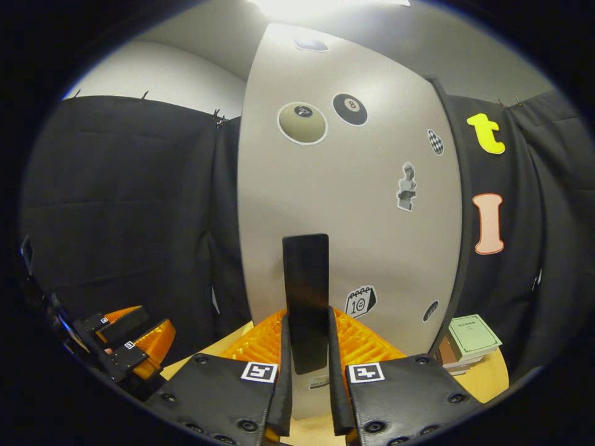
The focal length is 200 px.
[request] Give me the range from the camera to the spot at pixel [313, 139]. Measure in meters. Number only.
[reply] 0.149
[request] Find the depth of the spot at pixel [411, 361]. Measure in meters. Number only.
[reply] 0.059
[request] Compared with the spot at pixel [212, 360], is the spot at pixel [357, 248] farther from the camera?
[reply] yep
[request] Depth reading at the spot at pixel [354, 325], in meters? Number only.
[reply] 0.115
